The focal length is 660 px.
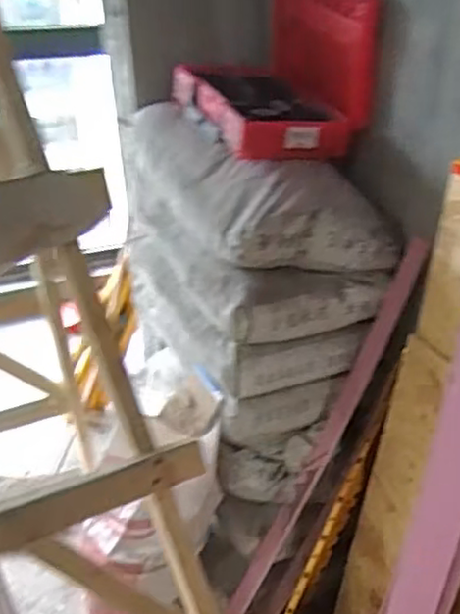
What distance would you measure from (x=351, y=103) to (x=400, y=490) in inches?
32.27

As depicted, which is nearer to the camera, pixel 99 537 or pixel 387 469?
pixel 387 469

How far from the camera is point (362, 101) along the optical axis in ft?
4.616

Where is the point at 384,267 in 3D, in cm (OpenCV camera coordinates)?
(31.6, -7.9, 133.3)

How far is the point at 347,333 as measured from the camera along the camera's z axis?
4.456ft

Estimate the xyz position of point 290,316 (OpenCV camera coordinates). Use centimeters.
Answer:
(12.1, 2.0, 129.0)

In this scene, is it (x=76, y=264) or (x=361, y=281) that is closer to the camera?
(x=76, y=264)

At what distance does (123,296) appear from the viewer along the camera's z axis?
6.849 ft

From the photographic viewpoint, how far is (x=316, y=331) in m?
1.321

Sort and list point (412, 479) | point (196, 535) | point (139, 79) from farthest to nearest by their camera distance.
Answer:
point (139, 79) → point (196, 535) → point (412, 479)

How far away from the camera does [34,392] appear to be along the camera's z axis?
4.704 feet

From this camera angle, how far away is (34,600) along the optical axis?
1.792m

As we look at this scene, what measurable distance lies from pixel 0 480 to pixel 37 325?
1174 millimetres

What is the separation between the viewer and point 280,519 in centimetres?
146.1

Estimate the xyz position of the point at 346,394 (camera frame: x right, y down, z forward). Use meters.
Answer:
(0.253, 0.190, 1.392)

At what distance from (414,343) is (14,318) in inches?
31.40

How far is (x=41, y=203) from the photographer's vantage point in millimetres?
705

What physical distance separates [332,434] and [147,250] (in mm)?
646

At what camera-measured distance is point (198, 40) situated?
171.0 centimetres

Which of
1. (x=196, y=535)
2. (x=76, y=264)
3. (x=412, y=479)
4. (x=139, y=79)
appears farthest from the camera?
(x=139, y=79)

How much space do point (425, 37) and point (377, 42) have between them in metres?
0.130

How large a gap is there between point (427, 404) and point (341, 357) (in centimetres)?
21.9

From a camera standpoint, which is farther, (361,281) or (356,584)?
(356,584)
